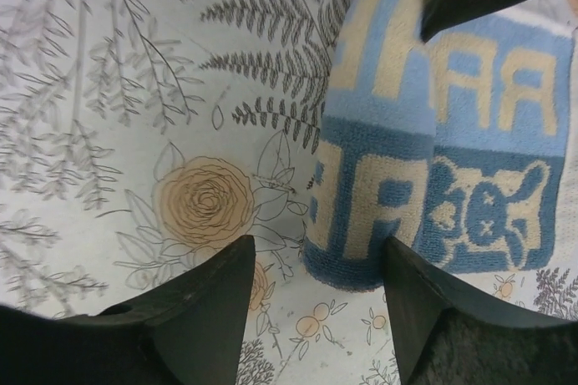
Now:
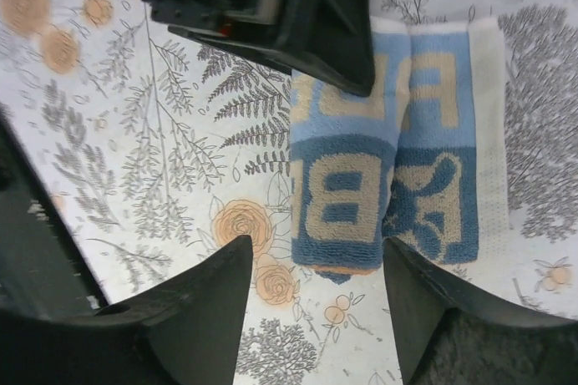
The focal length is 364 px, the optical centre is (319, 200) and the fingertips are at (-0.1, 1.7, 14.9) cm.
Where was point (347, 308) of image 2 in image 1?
[324, 318]
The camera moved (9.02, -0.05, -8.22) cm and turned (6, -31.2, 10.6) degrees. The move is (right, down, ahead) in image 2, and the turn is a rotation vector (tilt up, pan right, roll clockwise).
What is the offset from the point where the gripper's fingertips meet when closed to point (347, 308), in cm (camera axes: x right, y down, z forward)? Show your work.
In image 1: (324, 318)
Lens distortion: small
With the camera's turn undone = (324, 318) rotated by (-6, 31.2, -10.6) degrees = (586, 367)
Parallax in x = 586 - 347 = 239 px
Pixels from centre = 586 - 319 = 267 px
Depth = (focal length · move right - pixels from centre · move ahead) / parallax = (364 · 9.02 - 267 · (-8.22)) / 239 = (3283.28 - (-2194.74)) / 239 = 5478.02 / 239 = 22.9 cm
Right of the camera = (x - centre x) · depth / focal length = (347 - 319) · 22.9 / 364 = 1.8 cm
Down from the camera = (y - centre y) · depth / focal length = (308 - 200) · 22.9 / 364 = 6.8 cm
From the fingertips = (right, down, depth) - fingertips = (1.8, 6.8, 22.9) - (-0.1, 1.7, 14.9) = (1.9, 5.1, 8.0) cm
Would closing now pinch that exact spot? no
